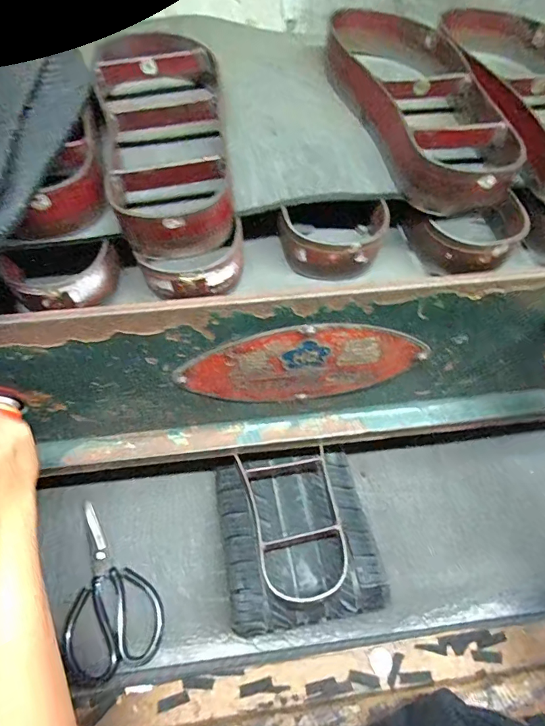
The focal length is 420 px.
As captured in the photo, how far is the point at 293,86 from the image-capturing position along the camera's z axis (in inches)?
16.50

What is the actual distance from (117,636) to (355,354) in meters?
0.395

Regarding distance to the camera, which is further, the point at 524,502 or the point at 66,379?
the point at 524,502

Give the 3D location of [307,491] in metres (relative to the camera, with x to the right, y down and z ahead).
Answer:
(0.042, 0.157, 0.511)

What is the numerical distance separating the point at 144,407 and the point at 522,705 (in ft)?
1.681

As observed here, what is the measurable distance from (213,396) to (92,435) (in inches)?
6.14

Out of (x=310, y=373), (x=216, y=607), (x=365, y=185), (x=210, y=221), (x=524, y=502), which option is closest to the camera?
(x=210, y=221)

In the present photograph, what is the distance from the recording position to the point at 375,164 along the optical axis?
36.1 cm

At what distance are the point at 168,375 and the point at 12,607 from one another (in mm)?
213

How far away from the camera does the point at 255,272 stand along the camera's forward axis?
36.4 centimetres

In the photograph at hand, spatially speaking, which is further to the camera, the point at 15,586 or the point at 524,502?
the point at 524,502

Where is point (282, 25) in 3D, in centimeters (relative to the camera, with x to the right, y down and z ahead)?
(2.8, -97.7, 121.1)

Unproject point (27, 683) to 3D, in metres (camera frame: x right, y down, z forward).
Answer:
(-0.177, 0.231, 0.301)

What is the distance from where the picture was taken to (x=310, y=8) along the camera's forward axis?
3.868ft

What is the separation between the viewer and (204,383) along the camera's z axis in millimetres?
401

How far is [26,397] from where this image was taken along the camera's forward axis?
0.387 m

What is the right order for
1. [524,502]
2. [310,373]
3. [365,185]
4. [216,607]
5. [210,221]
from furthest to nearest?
[524,502], [216,607], [310,373], [365,185], [210,221]

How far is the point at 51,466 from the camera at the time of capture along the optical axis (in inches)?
18.12

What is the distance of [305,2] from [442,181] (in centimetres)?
121.2

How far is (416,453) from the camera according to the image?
22.95 inches

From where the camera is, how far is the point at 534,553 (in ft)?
1.667

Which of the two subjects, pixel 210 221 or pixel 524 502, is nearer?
pixel 210 221

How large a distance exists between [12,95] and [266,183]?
199mm
